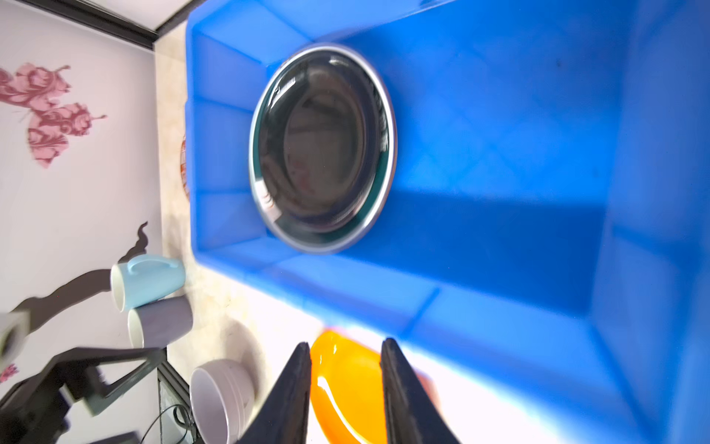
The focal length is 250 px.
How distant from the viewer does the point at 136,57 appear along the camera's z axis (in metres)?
0.568

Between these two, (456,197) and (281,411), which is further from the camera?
(456,197)

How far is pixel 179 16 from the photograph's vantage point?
0.491 meters

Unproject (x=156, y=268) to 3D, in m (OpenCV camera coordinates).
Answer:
(-0.367, 0.105, 0.486)

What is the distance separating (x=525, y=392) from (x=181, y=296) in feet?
2.000

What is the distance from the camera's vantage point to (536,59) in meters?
0.171

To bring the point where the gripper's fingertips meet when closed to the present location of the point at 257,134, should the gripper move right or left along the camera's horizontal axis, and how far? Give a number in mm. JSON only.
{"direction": "left", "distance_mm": 100}

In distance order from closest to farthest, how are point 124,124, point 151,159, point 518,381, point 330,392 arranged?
1. point 518,381
2. point 330,392
3. point 124,124
4. point 151,159

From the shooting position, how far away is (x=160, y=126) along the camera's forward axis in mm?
553

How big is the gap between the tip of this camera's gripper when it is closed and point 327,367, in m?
0.246

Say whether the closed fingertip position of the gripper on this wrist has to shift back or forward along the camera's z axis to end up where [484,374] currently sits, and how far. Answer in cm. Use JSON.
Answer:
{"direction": "forward", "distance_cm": 2.4}

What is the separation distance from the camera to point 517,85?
0.585ft

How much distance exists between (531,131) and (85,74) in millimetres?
773

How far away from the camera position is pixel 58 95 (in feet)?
1.591

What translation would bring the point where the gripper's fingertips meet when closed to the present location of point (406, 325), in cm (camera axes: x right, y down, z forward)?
(3.8, 1.5, 5.9)

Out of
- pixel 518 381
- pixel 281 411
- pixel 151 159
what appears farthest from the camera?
pixel 151 159

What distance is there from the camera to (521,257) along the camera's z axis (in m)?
0.182

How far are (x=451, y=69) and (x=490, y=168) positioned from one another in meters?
0.082

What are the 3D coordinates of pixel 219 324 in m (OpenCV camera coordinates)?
(-0.231, 0.195, 0.459)

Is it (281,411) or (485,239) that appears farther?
(485,239)

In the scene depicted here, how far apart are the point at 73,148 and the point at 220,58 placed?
47.7 centimetres

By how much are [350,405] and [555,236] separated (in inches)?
10.47

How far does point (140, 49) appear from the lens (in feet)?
1.878

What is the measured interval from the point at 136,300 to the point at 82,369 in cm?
25.3

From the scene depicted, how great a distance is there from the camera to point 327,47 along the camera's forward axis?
22.7cm

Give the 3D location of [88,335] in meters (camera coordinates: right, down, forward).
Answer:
(-0.578, 0.262, 0.560)

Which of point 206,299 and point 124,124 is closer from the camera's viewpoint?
point 206,299
